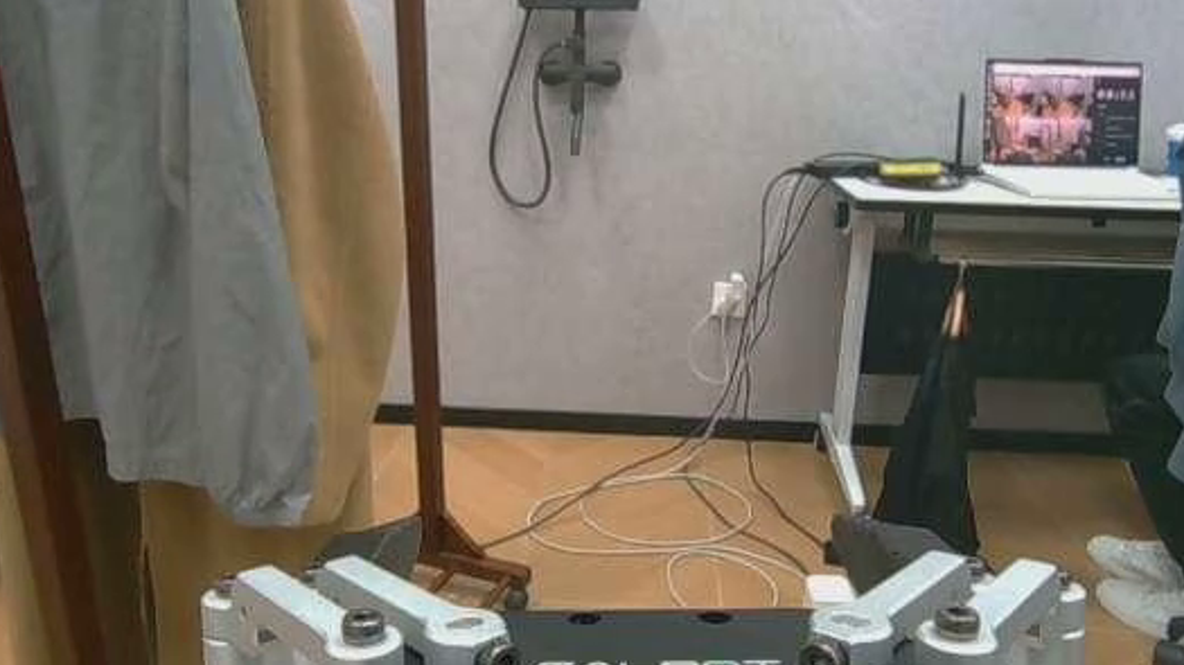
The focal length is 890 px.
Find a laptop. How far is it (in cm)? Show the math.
Location: (1063, 120)
Edge pixels: (985, 128), (1141, 132)
Apparent size = √((1141 − 985)² + (132 − 128)²) = 156 px
True size ≈ 33.9 cm
Distance from the camera = focal length × true size / apparent size = 890 × 33.9 / 156 = 193.4 cm
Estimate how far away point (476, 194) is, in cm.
222.2
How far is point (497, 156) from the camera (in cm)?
218.9
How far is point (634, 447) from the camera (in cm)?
231.5
